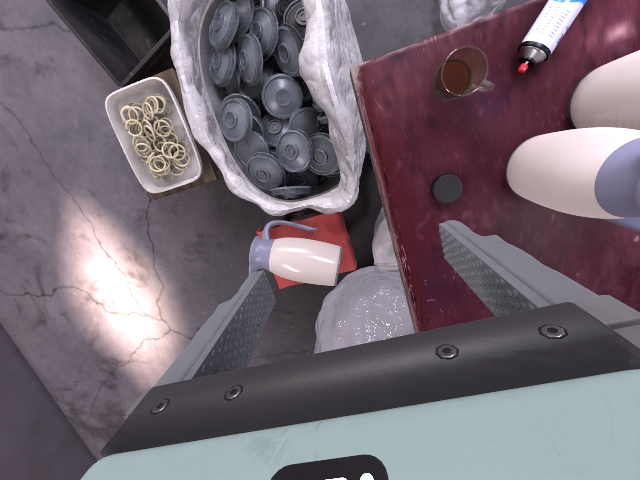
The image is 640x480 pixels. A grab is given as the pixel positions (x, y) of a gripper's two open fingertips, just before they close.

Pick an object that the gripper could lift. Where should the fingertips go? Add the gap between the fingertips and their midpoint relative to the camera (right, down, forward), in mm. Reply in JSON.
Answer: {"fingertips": [[435, 204], [453, 169]], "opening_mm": 78, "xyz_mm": [263, -112, 616]}

